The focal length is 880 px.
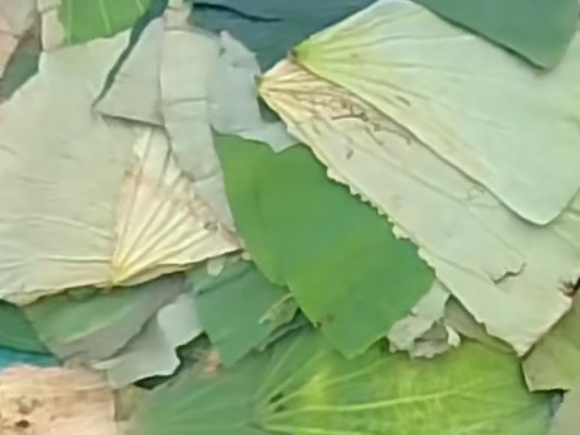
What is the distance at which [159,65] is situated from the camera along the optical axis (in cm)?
84.7

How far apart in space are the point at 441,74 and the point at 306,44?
127 mm

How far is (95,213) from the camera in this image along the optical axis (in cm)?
83.6

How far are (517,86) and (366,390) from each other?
12.42 inches

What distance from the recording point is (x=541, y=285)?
0.746 meters

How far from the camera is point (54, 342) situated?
848 millimetres

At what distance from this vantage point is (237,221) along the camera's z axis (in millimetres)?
803

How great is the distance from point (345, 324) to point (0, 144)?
0.353m

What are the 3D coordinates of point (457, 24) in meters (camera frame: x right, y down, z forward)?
(0.162, -0.186, 0.835)

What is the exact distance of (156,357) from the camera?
2.720 ft

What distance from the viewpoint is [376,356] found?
79.3 centimetres

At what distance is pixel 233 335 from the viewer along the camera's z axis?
81.9 cm

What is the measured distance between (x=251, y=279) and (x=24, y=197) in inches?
8.38

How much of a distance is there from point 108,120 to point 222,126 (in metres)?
0.106

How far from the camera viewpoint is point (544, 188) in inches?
30.33

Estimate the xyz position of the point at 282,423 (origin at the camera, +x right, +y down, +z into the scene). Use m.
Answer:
(-0.004, 0.182, 0.793)

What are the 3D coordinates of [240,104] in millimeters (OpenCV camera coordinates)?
(-40, -102, 812)
